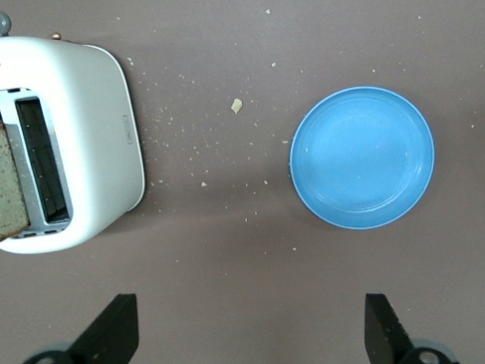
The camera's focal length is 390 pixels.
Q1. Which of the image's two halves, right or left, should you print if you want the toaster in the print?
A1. left

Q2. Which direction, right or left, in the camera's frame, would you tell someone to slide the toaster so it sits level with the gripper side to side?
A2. right

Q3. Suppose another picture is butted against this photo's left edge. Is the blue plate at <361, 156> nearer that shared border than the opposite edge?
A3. no

